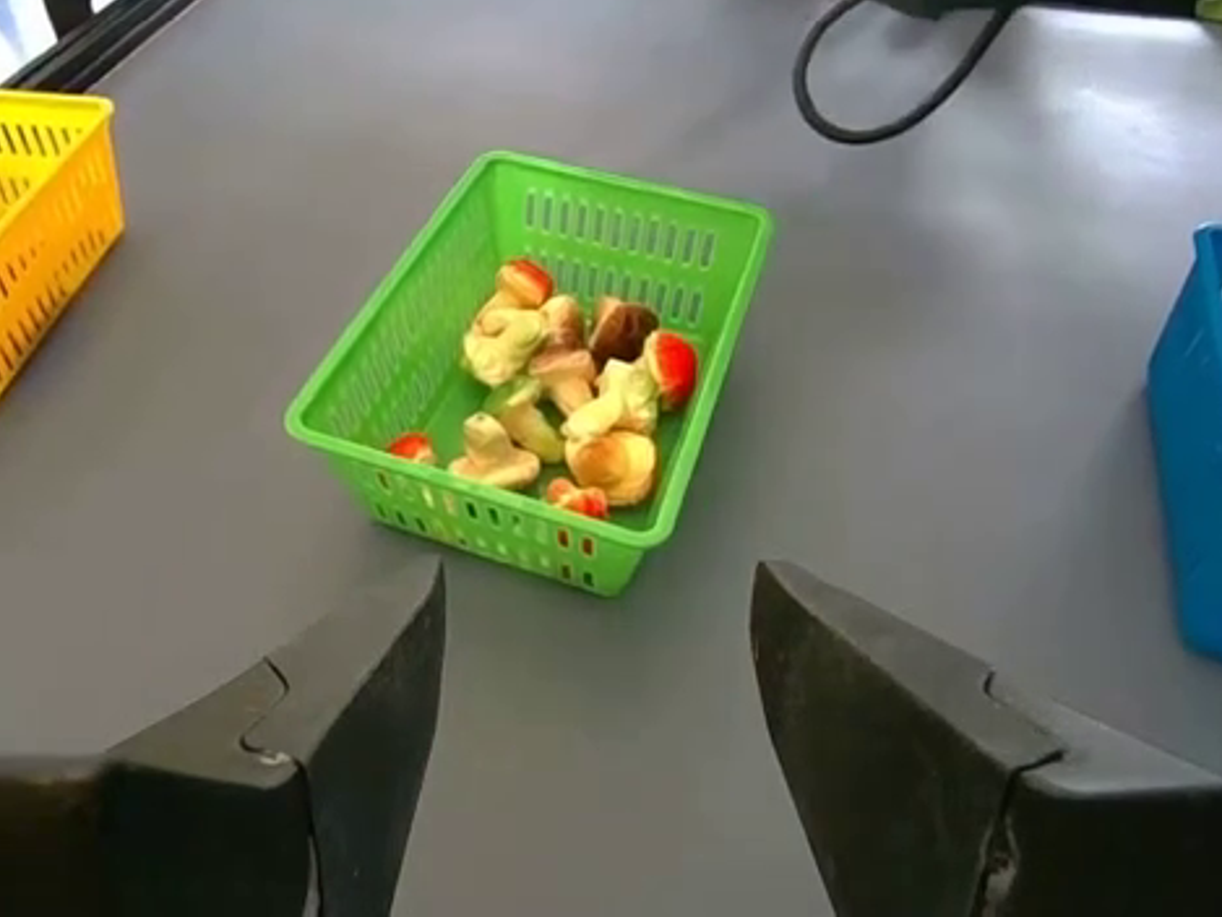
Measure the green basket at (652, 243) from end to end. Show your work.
Physical size: about 11.2 cm
Edges: (371, 298), (712, 412)
Size in pixels = sqrt((712 - 371)^2 + (412 - 298)^2) = 360 px
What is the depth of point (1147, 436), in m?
0.304
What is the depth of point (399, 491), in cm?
24.8
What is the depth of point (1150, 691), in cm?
24.5
